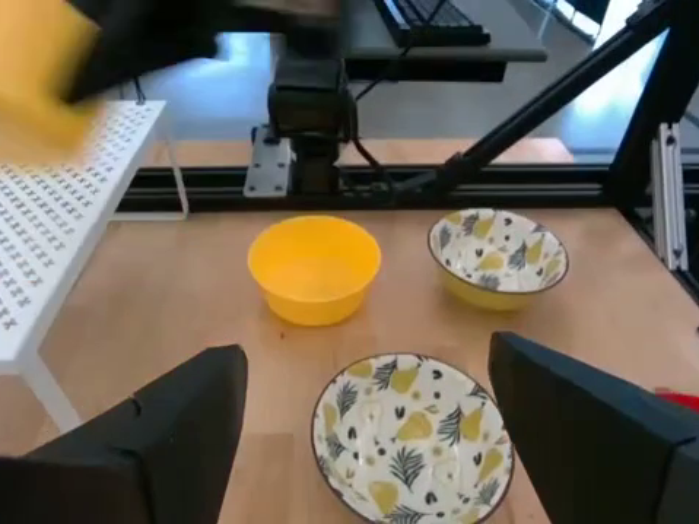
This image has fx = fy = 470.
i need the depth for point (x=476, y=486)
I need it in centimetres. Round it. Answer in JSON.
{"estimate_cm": 29}
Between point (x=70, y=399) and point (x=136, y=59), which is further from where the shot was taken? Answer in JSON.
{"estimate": "point (x=70, y=399)"}
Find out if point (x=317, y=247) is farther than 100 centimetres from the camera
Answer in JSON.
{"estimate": false}
